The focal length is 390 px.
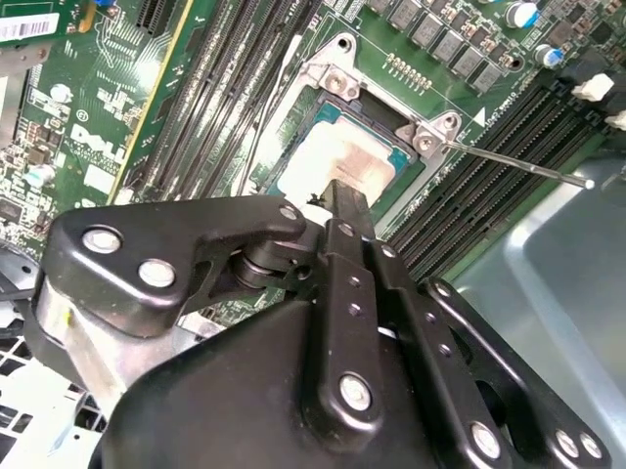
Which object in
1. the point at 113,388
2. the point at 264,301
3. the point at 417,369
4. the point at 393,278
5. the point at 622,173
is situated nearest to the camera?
the point at 113,388

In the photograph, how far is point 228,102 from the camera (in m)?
0.165

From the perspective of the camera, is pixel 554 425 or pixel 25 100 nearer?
pixel 554 425

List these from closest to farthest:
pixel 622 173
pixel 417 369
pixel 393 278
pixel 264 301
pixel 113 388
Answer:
pixel 113 388
pixel 417 369
pixel 393 278
pixel 622 173
pixel 264 301

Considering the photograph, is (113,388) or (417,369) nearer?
(113,388)

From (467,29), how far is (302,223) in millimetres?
103

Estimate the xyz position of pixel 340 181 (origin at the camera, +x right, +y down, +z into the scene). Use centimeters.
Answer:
(1.2, -2.1, 16.1)

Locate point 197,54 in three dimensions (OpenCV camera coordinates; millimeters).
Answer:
(-45, -71, 154)

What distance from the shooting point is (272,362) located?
2.67 inches

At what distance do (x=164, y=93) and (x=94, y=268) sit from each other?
0.337 ft

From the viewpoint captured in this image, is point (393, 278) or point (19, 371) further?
point (19, 371)

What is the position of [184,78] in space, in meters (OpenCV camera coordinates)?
(-0.052, -0.063, 0.158)

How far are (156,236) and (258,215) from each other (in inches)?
1.27

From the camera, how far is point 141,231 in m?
0.076

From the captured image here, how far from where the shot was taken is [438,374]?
0.076m

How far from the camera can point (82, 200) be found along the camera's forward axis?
0.198 m

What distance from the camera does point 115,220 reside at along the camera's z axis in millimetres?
75

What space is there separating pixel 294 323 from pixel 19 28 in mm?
119

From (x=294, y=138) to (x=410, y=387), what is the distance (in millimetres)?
123

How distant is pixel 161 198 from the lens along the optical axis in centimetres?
18.8

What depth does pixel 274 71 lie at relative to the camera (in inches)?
6.23

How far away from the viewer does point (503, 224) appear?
0.192 m

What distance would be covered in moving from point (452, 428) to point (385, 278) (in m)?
0.049
